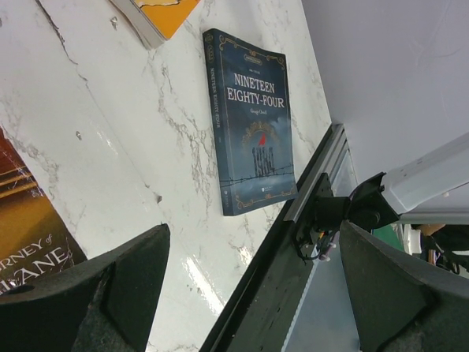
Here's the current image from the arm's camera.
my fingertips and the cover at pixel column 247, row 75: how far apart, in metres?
0.288 m
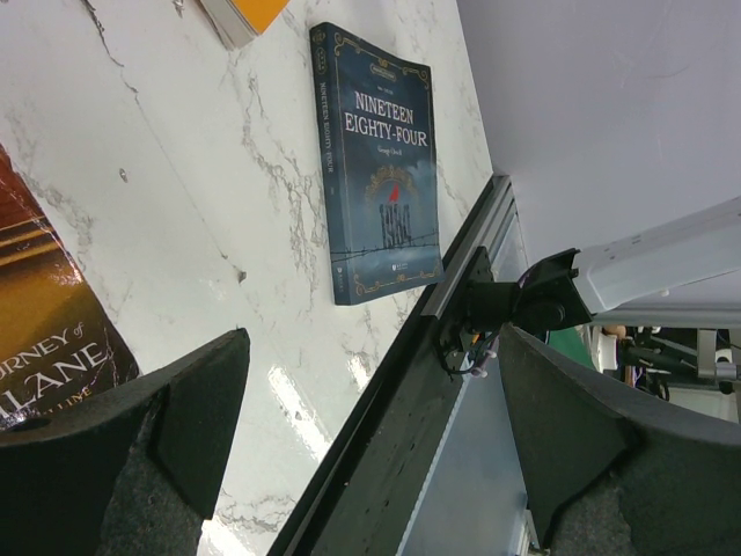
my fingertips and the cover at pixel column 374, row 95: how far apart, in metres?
0.286 m
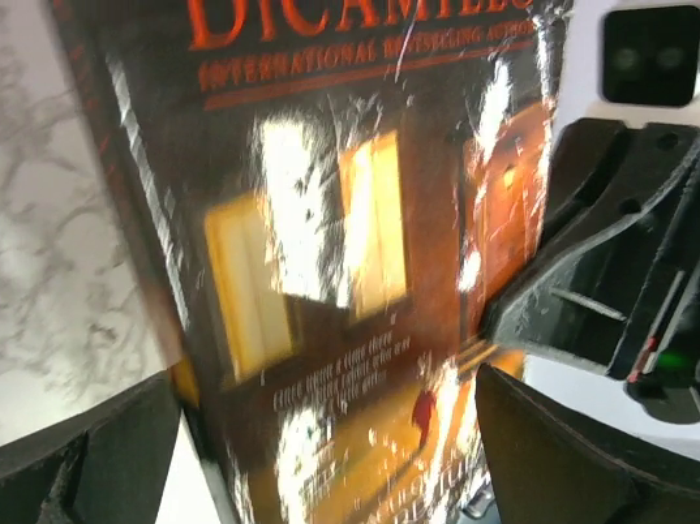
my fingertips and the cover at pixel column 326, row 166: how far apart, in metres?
0.066 m
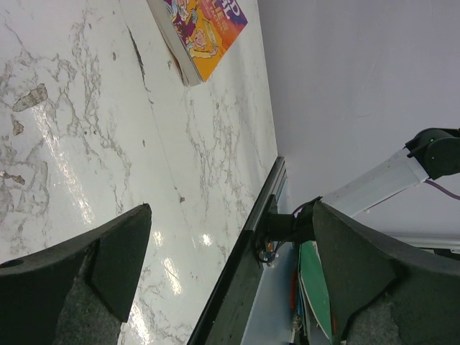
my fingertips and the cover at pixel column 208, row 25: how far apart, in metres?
0.292 m
